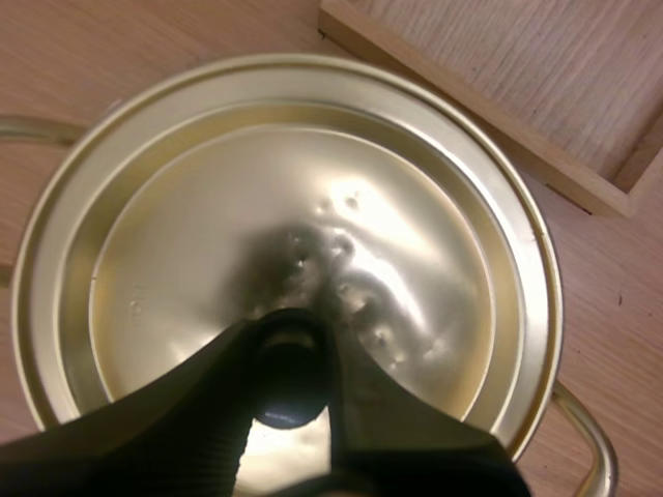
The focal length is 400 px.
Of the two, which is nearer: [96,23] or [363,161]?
[363,161]

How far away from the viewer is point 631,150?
0.186 m

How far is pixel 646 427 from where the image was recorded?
0.223m

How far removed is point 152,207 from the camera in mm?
129

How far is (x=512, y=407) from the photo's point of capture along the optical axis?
5.28 inches

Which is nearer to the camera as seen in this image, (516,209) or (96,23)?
(516,209)

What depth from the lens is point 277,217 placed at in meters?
0.133

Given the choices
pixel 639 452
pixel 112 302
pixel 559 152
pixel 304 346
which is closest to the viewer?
pixel 304 346

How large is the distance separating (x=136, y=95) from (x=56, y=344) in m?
0.081

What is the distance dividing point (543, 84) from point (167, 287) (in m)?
0.179

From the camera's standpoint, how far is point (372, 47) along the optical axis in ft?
0.528

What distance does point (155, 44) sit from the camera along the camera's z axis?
0.175 metres

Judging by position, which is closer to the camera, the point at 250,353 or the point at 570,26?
the point at 250,353

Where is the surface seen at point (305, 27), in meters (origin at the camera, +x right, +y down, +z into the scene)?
(-0.015, -0.098, 0.177)

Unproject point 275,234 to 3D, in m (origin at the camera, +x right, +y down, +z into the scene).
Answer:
(-0.021, -0.004, 0.134)

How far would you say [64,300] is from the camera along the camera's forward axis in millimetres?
125

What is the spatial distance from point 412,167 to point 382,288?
41 millimetres

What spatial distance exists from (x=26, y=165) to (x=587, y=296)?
0.280 m

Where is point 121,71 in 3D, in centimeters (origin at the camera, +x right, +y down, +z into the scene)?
(-9.6, -7.8, 17.6)

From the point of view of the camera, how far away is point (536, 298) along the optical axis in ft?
0.421

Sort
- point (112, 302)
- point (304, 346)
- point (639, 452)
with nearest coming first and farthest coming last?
1. point (304, 346)
2. point (112, 302)
3. point (639, 452)

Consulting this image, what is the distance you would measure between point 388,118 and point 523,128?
80mm

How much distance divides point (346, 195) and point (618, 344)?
0.182m
